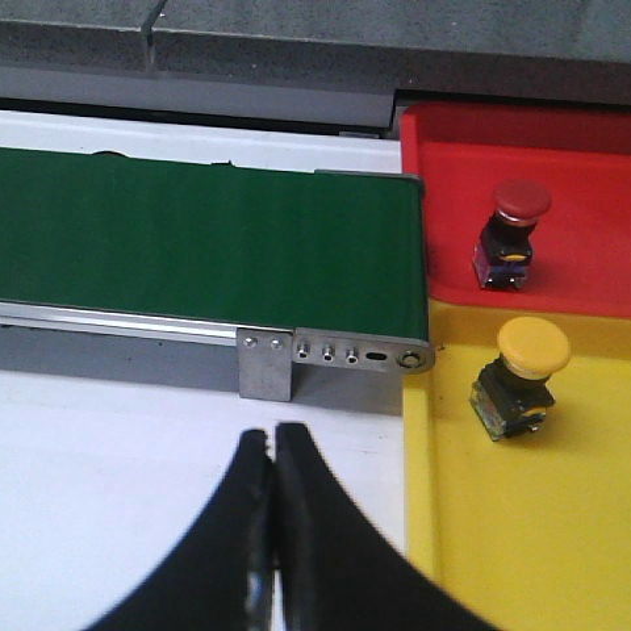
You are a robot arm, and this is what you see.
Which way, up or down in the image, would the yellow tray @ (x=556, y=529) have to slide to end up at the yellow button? Up.
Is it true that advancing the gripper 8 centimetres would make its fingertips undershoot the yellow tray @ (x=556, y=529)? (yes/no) Yes.
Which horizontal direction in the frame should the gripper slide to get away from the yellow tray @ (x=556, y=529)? Left.
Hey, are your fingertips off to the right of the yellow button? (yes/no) No.
